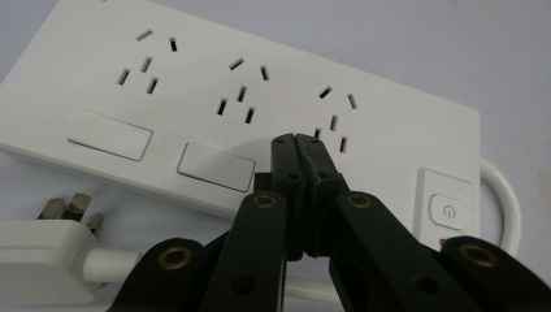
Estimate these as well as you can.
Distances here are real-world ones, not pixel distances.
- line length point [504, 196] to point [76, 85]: 217 millimeters
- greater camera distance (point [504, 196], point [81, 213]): point [504, 196]
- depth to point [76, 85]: 116 millimeters
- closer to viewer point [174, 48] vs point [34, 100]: point [34, 100]
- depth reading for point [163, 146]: 114 millimeters
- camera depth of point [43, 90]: 114 millimeters
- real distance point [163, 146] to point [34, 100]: 54 millimeters
